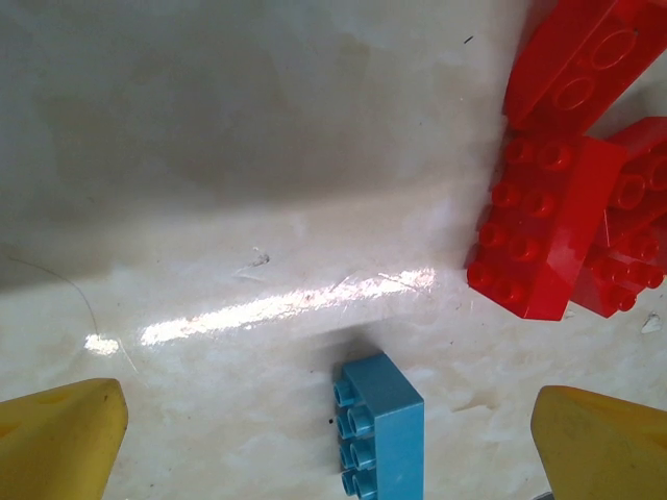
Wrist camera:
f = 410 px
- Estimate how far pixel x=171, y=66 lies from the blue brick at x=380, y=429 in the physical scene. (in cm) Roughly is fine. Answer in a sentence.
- The distance is about 13 cm.
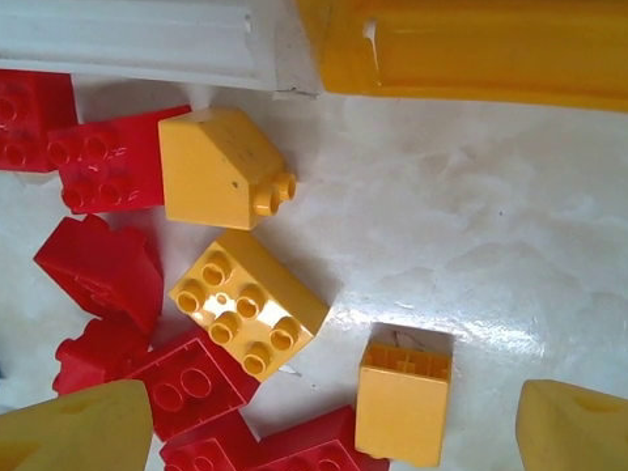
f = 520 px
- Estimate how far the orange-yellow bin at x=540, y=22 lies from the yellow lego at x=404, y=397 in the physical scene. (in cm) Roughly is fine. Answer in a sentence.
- The distance is about 13 cm.
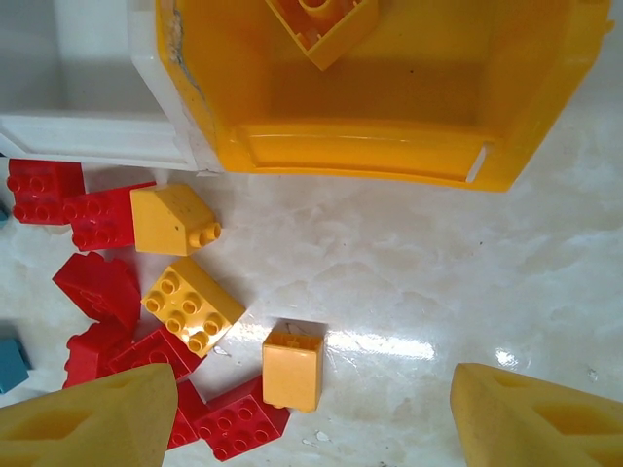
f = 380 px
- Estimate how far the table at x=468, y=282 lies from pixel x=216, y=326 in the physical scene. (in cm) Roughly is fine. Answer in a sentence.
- The distance is about 13 cm.
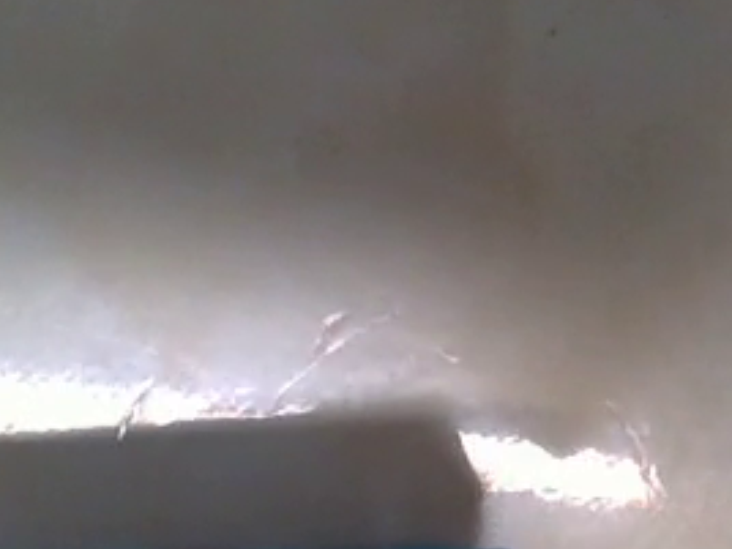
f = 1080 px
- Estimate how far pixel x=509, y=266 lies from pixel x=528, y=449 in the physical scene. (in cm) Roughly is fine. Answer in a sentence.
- The distance is about 2 cm.
